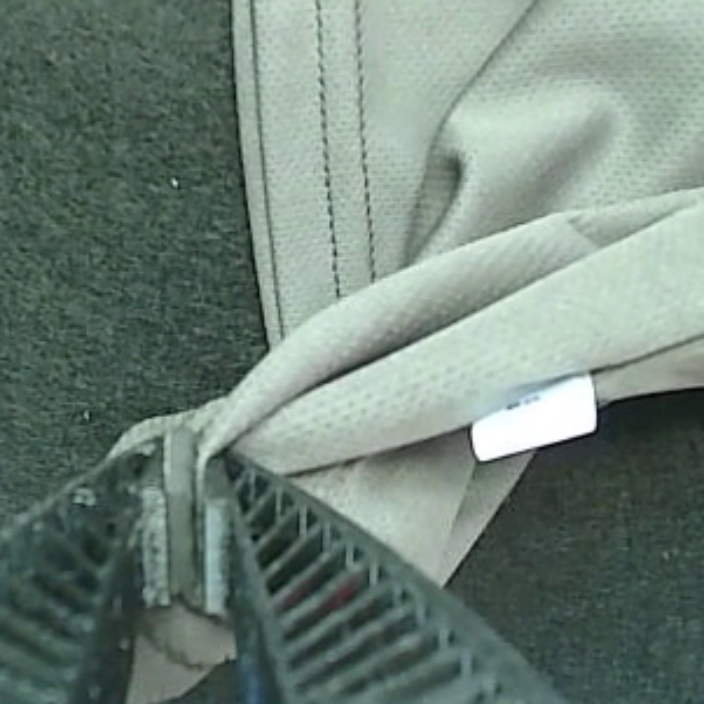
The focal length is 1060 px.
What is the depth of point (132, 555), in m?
0.12
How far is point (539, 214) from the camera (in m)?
0.17
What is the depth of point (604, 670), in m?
0.20
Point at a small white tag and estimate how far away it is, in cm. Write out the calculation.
Position in the image: (553, 415)
Opposite edges: (471, 434), (595, 401)
Span in the image = sqrt((595 - 471)^2 + (434 - 401)^2) = 128 px
True span: about 1.8 cm
Distance = focal length * true span / span in the image = 1060 * 1.8 / 128 = 14.9 cm
